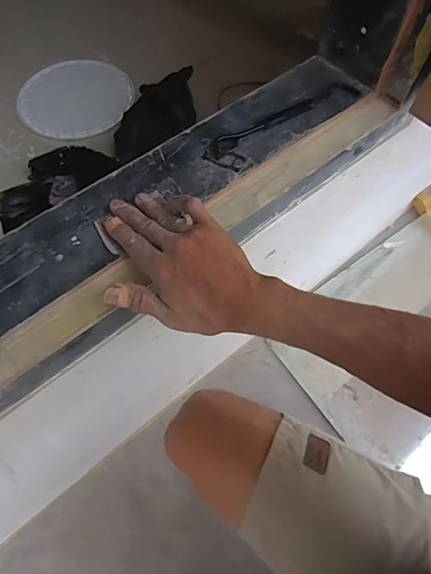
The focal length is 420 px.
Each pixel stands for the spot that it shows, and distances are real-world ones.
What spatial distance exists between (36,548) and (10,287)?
0.51 m

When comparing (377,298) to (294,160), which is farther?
(377,298)

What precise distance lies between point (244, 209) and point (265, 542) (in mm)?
359

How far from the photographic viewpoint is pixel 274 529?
46.3 cm

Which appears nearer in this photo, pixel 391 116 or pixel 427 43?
pixel 427 43

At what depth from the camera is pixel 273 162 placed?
0.46 meters

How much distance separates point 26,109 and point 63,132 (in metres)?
0.13

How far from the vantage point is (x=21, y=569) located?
0.66 meters

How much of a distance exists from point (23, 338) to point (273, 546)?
1.124 ft

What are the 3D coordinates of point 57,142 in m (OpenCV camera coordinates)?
(-0.393, -0.361, 1.004)

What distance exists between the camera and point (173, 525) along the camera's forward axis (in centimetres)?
72.0

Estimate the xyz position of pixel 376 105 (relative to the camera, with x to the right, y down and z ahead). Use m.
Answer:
(0.202, -0.228, 0.512)

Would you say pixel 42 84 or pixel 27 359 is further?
pixel 42 84

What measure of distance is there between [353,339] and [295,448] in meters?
0.20

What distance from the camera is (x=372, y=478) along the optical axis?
472 millimetres

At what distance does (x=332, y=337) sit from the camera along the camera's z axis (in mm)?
337

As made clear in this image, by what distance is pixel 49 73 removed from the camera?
42.13 inches

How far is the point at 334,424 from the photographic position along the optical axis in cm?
78.7

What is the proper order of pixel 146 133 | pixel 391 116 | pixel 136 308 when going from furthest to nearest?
pixel 146 133 > pixel 391 116 > pixel 136 308

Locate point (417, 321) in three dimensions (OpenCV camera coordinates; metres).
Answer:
(0.160, 0.026, 0.338)

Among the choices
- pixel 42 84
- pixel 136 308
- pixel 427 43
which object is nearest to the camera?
pixel 136 308

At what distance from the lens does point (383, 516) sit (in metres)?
0.44

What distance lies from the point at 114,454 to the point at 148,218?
0.52 meters
